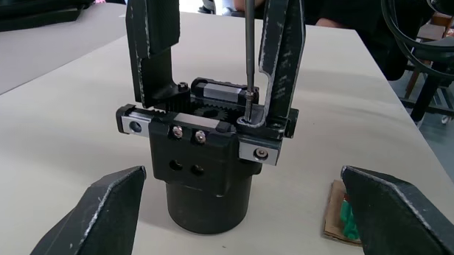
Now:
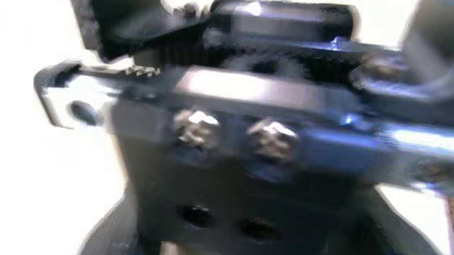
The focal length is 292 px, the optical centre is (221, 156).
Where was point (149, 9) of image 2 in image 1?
[163, 86]
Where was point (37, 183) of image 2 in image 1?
[83, 174]
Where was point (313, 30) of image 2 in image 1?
[236, 97]
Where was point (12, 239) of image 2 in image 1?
[72, 202]
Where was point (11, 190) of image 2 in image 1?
[67, 177]
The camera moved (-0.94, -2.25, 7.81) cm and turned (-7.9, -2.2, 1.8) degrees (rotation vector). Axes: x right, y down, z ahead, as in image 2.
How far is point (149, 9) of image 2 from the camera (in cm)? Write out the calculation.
In image 1: (163, 86)
Lens distortion: small
Without the rotation = (163, 86) rotated by (7.9, 2.2, -1.8) degrees = (169, 44)
Parallax in y = 44 - 9 = 35 px
Pixels from centre = 44 - 156 = -112 px
Depth = (focal length * move down - pixels from centre * move ahead) / parallax = (292 * (-2.25) - (-112) * 7.81) / 35 = (-657 - (-874.72)) / 35 = 217.72 / 35 = 6.2 cm
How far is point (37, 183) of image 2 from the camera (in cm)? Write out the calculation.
In image 1: (83, 174)
Lens distortion: small
Without the rotation = (83, 174) rotated by (7.9, 2.2, -1.8) degrees = (96, 138)
Parallax in x = 96 - 37 = 59 px
Pixels from centre = 96 - 221 = -125 px
Depth = (focal length * move right - pixels from centre * move ahead) / parallax = (292 * (-0.94) - (-125) * 7.81) / 59 = (-274.48 - (-976.25)) / 59 = 701.77 / 59 = 11.9 cm
